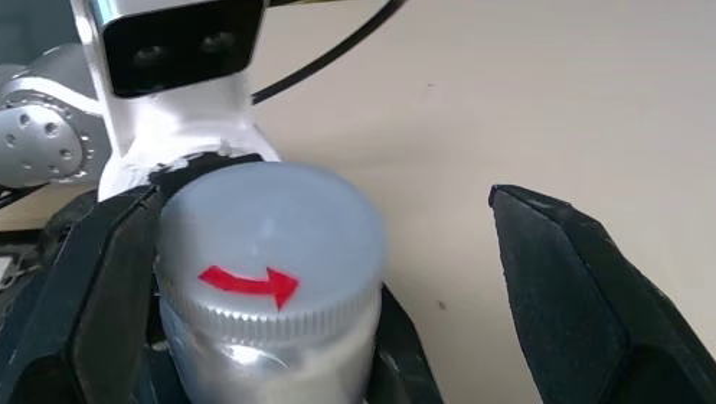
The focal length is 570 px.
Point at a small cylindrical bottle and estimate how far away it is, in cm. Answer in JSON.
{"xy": [271, 248], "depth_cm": 12.2}
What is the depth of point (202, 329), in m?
0.119
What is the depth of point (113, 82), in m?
0.165
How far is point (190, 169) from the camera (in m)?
0.189
